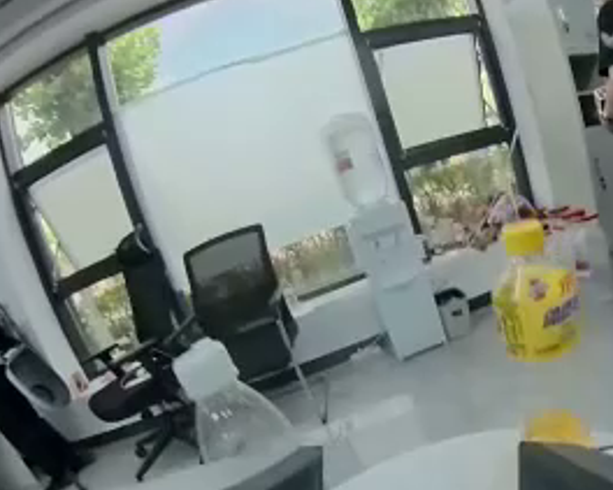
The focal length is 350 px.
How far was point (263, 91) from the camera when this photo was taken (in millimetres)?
2360

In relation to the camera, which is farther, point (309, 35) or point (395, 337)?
point (309, 35)

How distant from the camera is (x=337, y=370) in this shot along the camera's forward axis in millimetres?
2117

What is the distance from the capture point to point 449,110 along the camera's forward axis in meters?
2.292

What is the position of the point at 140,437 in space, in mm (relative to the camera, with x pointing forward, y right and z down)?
(2181, -1170, 1232)

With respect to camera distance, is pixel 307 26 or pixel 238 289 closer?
pixel 238 289

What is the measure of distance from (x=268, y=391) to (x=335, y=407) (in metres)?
0.618

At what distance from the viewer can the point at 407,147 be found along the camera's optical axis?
234.0 centimetres

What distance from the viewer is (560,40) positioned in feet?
4.712

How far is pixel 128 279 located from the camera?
6.840ft

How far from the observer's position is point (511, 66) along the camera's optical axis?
197.4 centimetres

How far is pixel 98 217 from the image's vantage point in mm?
2556

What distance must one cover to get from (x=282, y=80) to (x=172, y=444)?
2386mm

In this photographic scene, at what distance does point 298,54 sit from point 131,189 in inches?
56.13

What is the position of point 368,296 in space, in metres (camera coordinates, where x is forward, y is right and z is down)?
(2.113, 0.367, 0.314)

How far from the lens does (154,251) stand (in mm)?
1933

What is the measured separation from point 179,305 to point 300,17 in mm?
2154

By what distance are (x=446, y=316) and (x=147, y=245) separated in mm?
1716

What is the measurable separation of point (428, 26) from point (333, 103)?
87.8 centimetres

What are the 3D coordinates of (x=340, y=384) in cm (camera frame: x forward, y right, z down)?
(193.3, 16.6, 80.0)

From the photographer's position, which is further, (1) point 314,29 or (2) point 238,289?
(1) point 314,29
